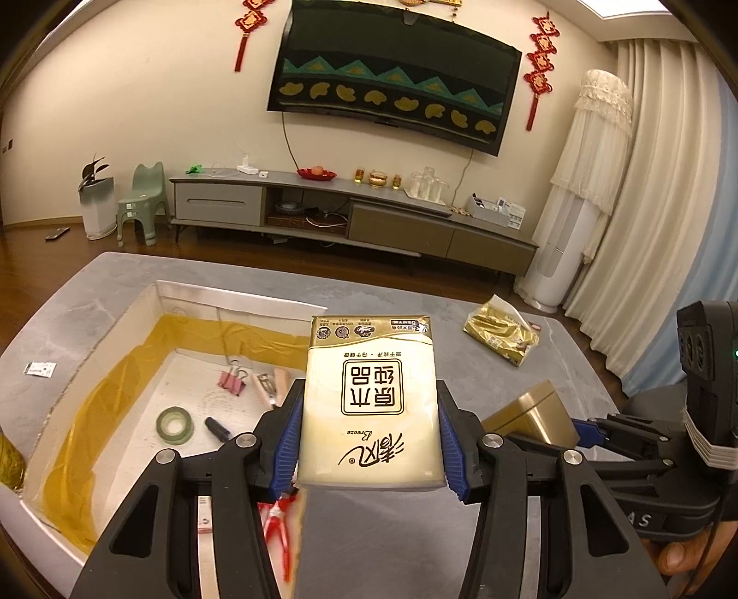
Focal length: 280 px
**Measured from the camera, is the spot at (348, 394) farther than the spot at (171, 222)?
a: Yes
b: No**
b

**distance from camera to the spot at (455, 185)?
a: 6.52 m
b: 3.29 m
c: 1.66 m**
c

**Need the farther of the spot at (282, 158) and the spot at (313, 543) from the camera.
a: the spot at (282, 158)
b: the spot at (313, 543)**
a

